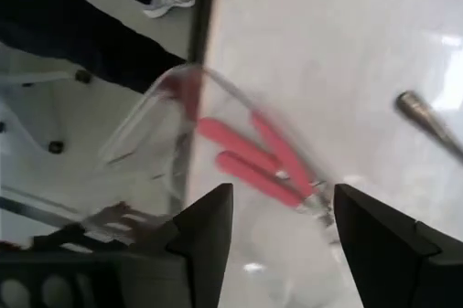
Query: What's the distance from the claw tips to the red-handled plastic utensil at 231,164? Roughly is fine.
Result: 21 cm
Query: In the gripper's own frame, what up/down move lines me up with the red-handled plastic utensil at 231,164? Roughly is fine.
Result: 7 cm down
